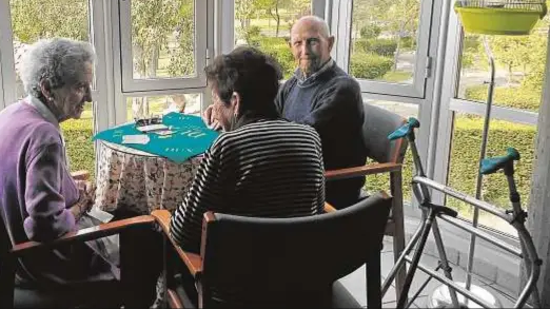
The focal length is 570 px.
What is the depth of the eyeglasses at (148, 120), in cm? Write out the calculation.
Endpoints: (135, 122), (161, 119)
Physical span ≈ 12.5 cm
Apparent span = √((161 − 135)² + (122 − 119)²) = 26 px
Distance from the camera = focal length × physical span ÷ apparent span = 570 × 12.5 ÷ 26 = 274.0 cm
